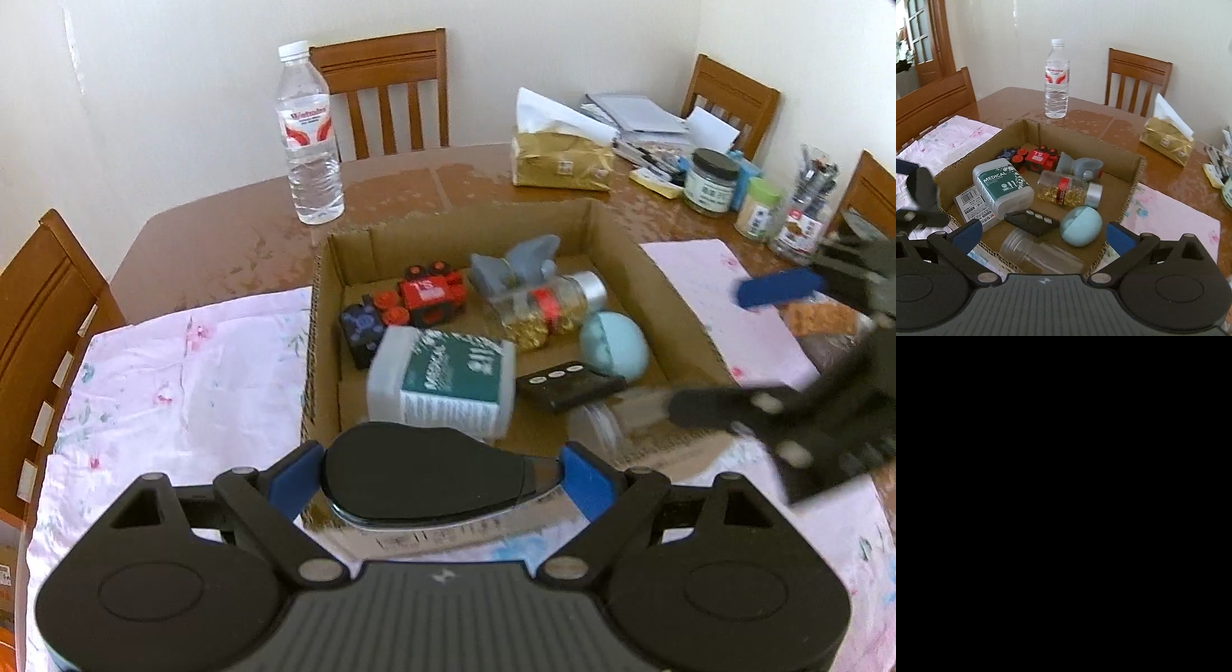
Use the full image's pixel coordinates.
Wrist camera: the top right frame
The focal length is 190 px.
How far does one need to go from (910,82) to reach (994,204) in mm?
2814

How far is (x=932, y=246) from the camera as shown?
0.065 metres

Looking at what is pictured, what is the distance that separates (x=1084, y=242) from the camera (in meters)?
0.227

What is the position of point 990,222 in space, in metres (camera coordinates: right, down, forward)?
(-0.104, 0.078, 0.253)

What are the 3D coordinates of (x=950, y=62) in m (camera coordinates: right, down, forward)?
(-1.149, -1.128, 1.535)

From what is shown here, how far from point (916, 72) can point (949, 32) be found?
0.954 metres

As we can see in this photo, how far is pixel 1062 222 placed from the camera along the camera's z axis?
243 millimetres

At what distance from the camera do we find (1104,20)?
35.35 inches

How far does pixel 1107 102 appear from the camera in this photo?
1160 millimetres

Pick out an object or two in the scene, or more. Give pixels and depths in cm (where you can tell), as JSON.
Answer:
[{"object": "medical bottle", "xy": [1002, 189], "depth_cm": 24.5}, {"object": "capsule bottle", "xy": [1066, 192], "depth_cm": 26.4}, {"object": "water bottle", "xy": [1056, 80]}, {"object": "clear jar", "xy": [1036, 252]}, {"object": "cardboard box", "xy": [1136, 181], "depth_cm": 25.5}, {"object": "black timer", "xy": [1031, 222]}]

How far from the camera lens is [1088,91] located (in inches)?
49.55

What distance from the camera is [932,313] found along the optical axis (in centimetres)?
3.0

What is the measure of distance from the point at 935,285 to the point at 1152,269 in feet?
0.240

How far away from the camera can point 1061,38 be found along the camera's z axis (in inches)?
43.05

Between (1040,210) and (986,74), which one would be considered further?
(986,74)

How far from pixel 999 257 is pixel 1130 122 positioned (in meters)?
0.500

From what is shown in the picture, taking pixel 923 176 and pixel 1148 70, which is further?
pixel 1148 70

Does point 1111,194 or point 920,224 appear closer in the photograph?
point 920,224
